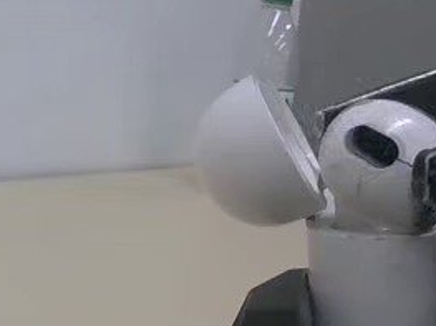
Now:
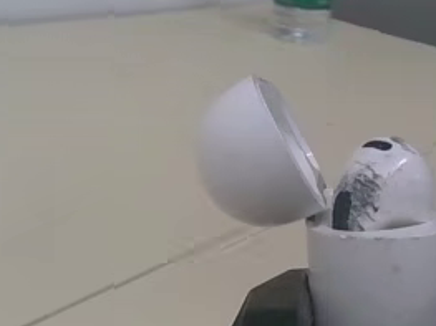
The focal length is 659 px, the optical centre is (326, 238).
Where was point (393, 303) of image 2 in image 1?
moved
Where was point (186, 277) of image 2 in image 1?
out of view
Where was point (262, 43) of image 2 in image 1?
[210, 207]
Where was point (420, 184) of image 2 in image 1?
moved
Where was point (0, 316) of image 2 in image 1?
out of view
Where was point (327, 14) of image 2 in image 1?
hidden
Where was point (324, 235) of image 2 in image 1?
moved
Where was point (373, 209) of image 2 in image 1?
moved
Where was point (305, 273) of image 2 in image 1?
on the gripper
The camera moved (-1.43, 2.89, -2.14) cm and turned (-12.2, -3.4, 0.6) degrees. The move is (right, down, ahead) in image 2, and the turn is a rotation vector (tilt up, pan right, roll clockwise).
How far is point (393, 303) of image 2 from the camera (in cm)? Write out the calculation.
In image 1: it moved, so can't triangulate
Depth ≈ 8.1 cm
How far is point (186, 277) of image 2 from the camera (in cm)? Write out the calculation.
In image 1: out of view, so can't triangulate
Depth ≈ 28.2 cm
